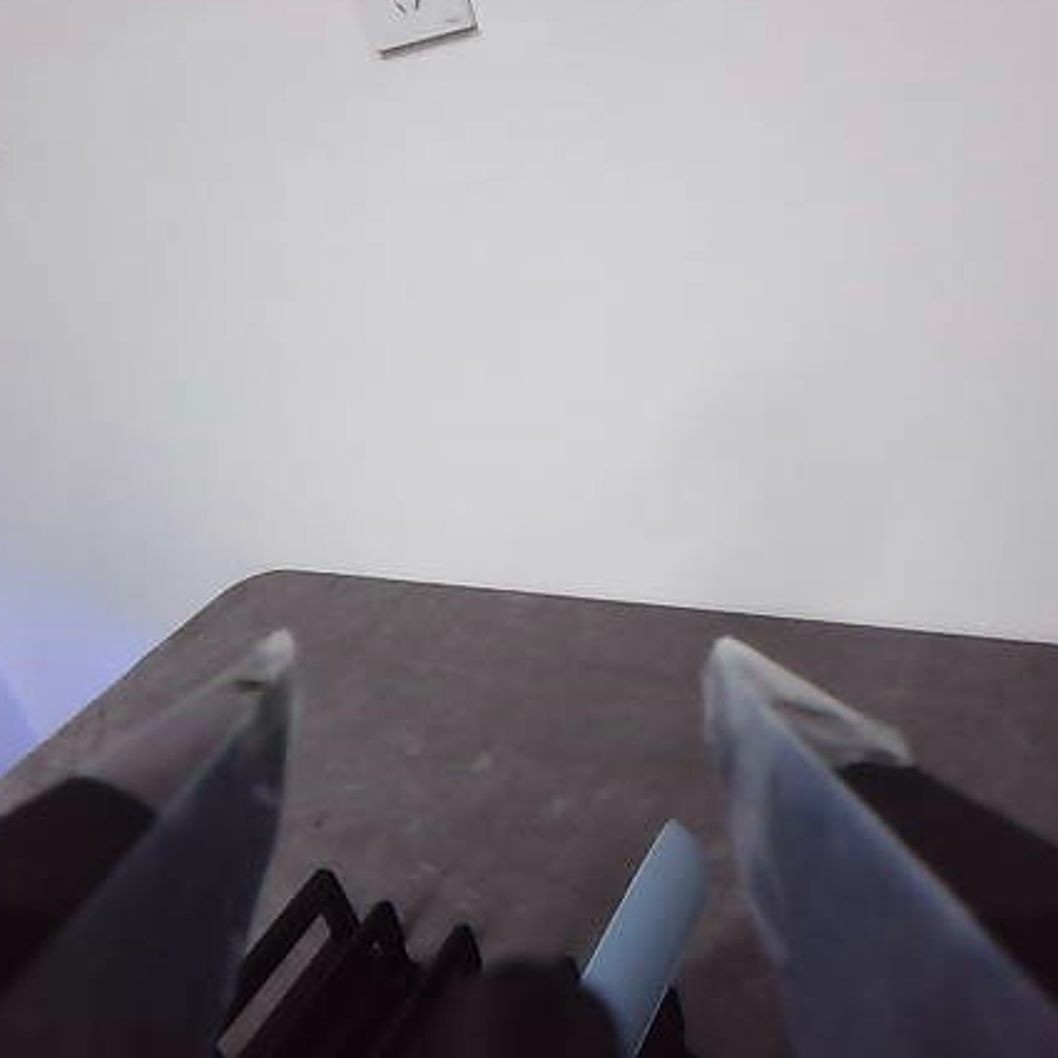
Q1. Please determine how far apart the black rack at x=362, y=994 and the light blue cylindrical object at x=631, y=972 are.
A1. 234 mm.

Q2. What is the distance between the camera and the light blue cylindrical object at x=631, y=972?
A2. 407 mm.

